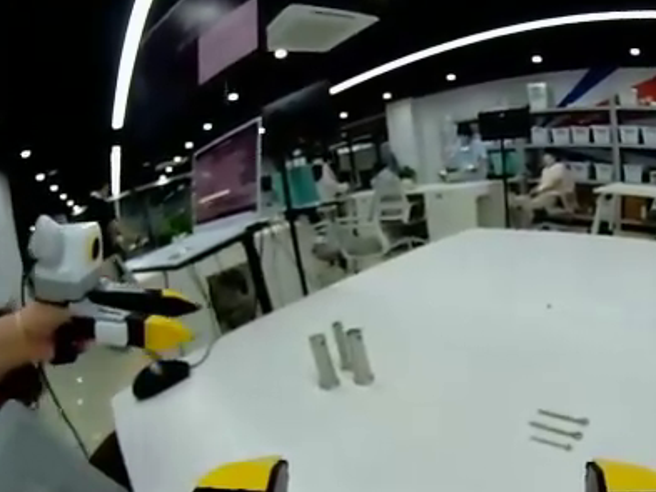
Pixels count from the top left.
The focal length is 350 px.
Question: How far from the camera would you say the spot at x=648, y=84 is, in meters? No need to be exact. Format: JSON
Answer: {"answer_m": 3.10}

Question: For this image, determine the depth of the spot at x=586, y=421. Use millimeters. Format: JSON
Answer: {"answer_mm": 221}

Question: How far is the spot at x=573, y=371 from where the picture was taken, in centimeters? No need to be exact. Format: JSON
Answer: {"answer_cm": 30}

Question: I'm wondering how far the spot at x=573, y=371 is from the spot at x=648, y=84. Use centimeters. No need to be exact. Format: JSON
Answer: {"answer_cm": 556}

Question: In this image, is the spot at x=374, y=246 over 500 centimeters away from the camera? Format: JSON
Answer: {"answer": false}

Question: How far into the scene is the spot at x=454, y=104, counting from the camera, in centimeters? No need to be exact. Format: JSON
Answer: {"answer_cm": 581}

